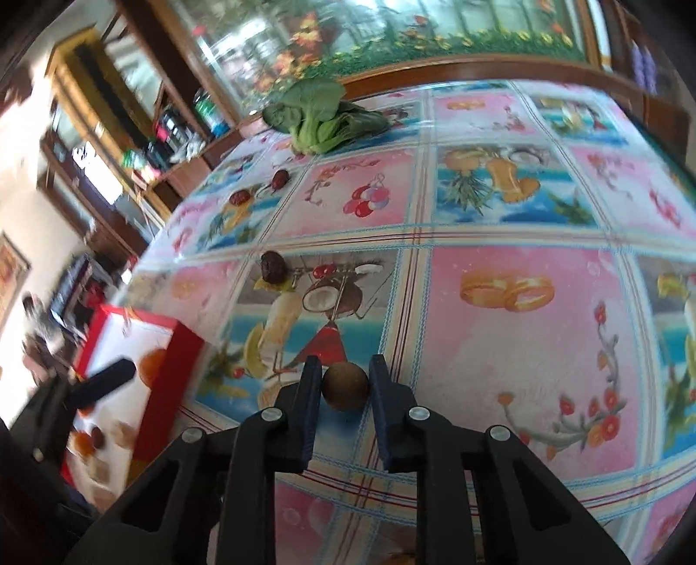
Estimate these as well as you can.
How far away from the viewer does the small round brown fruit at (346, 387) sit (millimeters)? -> about 111 millimeters
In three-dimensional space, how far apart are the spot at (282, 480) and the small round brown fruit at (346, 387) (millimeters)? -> about 62 millimeters
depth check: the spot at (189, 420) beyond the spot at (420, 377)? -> yes
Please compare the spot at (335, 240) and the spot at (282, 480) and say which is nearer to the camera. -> the spot at (282, 480)
